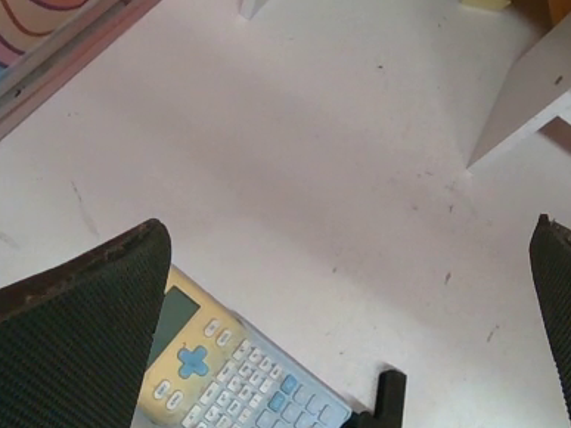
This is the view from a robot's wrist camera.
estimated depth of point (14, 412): 9 cm.
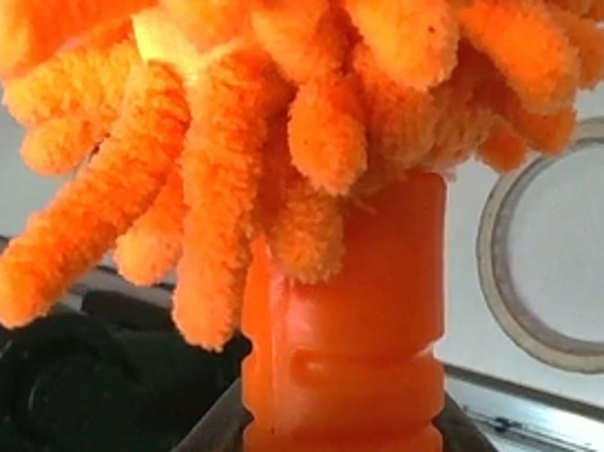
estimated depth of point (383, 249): 10 cm.
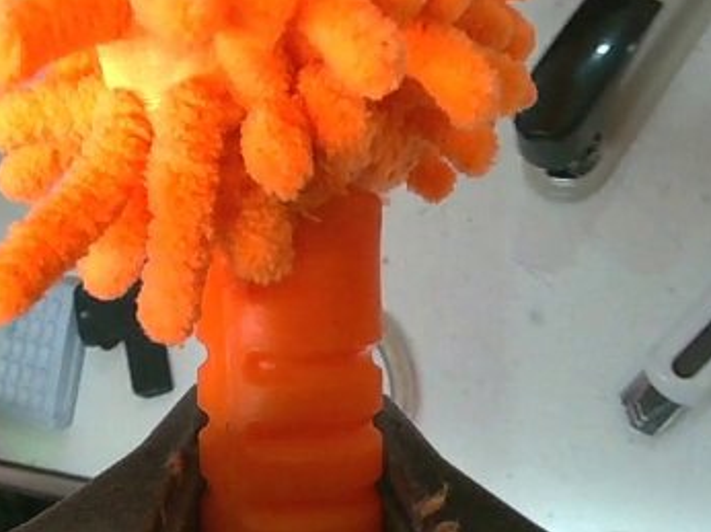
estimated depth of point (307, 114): 9 cm.
